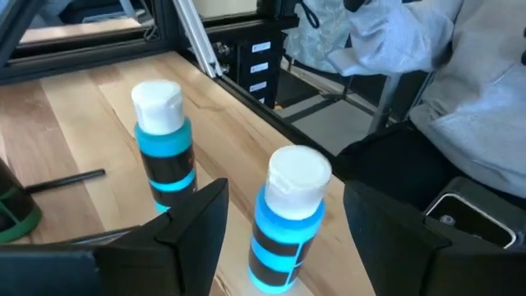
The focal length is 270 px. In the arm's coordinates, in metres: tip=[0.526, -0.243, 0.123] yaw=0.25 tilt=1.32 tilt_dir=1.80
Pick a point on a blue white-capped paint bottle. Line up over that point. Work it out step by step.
Blue white-capped paint bottle: pixel (286, 215)
Where the gripper would land: (288, 204)
Error right in the image ≈ 0.000 m
Error up in the image ≈ 0.002 m
Image right, in the arm's axes = (cos(yaw), sin(yaw)) = (cos(0.25), sin(0.25)) = (0.969, 0.247)
Image up, in the arm's axes = (-sin(yaw), cos(yaw)) = (-0.247, 0.969)
Move = error right * image right + error up * image up = 0.000 * (0.969, 0.247) + 0.002 * (-0.247, 0.969) = (0.000, 0.002) m
Target = tip + move = (0.526, -0.243) + (0.000, 0.002) = (0.526, -0.241) m
Length of the move = sqrt(0.000^2 + 0.002^2) = 0.002 m
Already lined up (within 0.02 m)? 0.002 < 0.02, so yes
